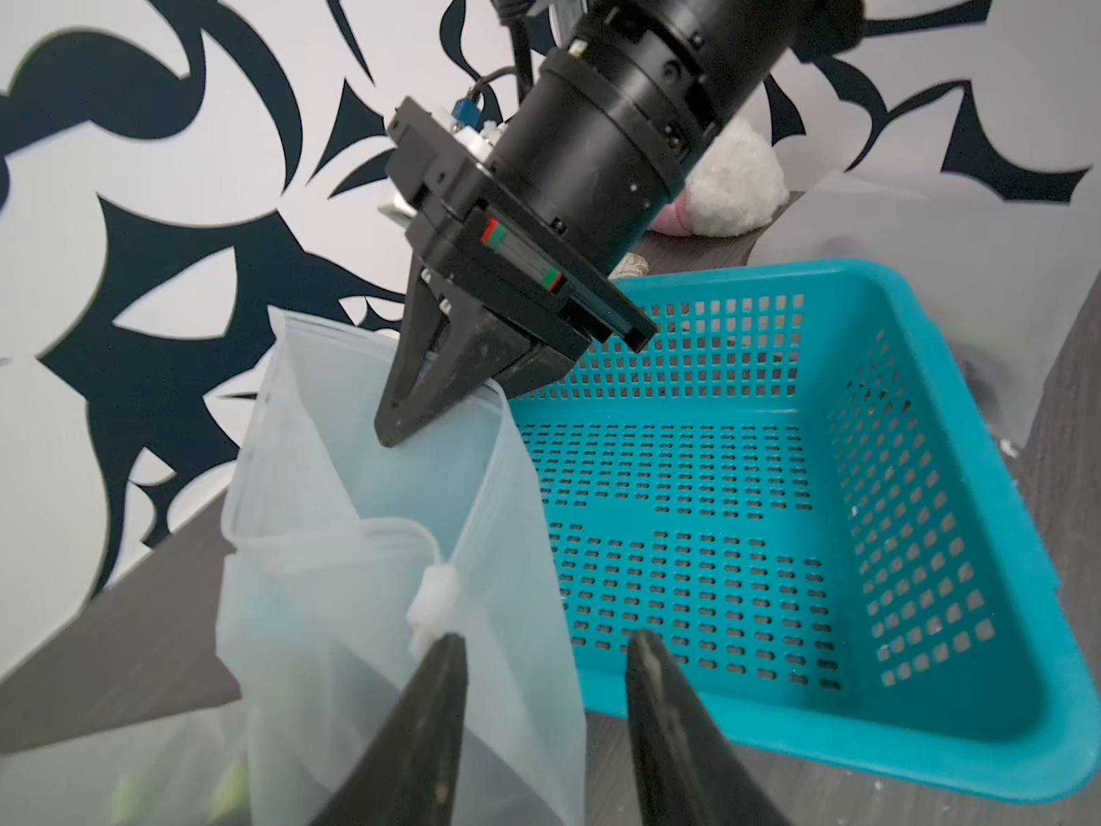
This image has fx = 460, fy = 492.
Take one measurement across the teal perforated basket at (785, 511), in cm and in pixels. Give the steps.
Physical span ≈ 25.9 cm
Edge pixels: (735, 269), (858, 767)
Span in pixels = √((858 - 735)² + (767 - 269)²) = 513 px
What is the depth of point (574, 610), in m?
0.299
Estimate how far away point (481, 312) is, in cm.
14.5
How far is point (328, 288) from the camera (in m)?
0.534
